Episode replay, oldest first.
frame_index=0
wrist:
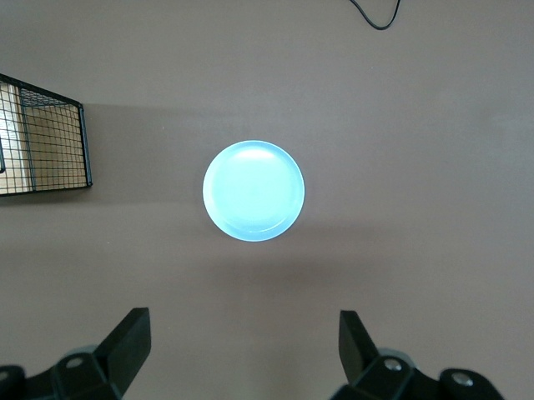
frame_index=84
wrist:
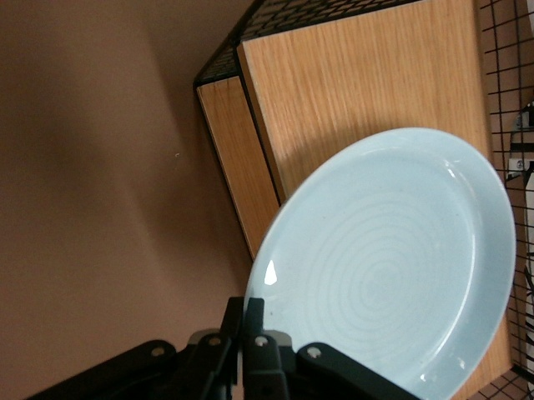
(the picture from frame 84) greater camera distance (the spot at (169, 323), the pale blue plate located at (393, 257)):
The spot at (169, 323)
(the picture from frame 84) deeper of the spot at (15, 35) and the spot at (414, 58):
The spot at (15, 35)
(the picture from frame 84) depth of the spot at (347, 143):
179 millimeters
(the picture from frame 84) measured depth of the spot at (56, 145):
266 millimeters
